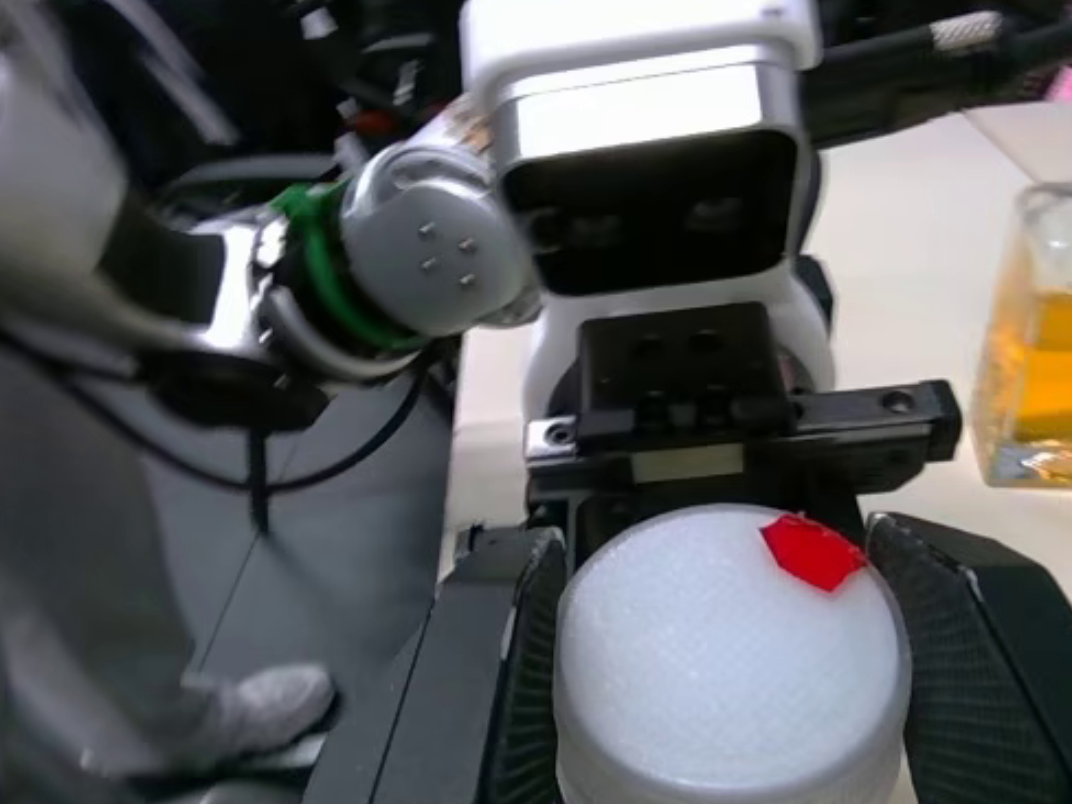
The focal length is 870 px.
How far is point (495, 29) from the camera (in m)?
0.107
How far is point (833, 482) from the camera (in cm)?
14.7
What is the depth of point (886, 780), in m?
0.085
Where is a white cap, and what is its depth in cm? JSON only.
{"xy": [732, 695], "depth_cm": 8.2}
